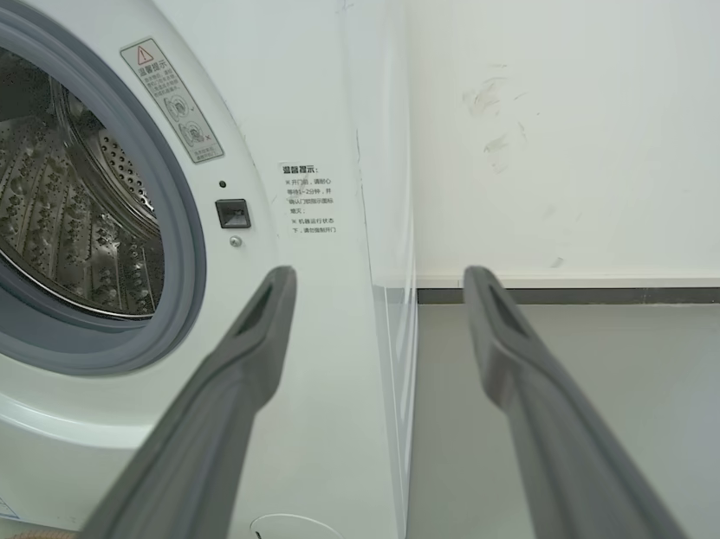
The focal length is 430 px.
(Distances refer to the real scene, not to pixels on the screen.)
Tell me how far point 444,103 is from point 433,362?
50.8 cm

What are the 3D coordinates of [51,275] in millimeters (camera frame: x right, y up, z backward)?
(-453, -9, -635)

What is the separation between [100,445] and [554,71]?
0.878m

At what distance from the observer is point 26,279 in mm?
504

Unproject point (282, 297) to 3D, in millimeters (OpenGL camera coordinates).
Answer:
(-18, -6, -100)

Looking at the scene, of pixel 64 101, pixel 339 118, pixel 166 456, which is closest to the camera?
pixel 166 456

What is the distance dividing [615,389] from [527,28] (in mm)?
654

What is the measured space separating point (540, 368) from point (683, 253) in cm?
99.9

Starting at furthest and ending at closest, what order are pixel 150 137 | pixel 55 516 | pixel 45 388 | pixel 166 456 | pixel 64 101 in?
pixel 64 101
pixel 55 516
pixel 45 388
pixel 150 137
pixel 166 456

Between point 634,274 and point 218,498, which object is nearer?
point 218,498

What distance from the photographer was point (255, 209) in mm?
307

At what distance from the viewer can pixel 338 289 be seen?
0.308 m

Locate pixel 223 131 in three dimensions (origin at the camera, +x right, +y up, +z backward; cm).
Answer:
(-9.0, 9.2, -28.2)

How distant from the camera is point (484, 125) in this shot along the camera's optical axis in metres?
0.815

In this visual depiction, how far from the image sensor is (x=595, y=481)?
63 mm

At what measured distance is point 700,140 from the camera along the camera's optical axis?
0.752m

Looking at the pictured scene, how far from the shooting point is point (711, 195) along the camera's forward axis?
2.598 feet

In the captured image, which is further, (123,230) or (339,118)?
(123,230)

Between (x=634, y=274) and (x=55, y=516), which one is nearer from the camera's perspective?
(x=55, y=516)

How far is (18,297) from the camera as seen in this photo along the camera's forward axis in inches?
18.97

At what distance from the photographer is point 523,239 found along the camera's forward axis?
905mm

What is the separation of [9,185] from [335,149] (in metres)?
0.607

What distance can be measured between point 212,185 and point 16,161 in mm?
521
